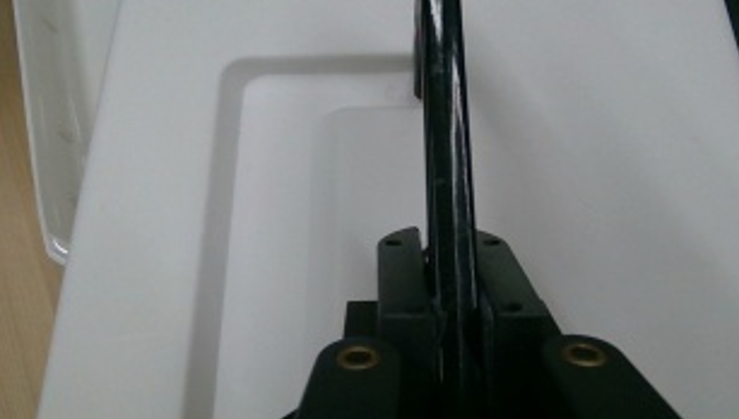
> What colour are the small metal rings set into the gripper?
Brass or gold
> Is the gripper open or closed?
The gripper looks closed around a long rod.
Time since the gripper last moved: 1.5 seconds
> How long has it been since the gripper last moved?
1.5 seconds
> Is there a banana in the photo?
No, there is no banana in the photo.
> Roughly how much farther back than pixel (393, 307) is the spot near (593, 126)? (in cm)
about 10.5 centimetres
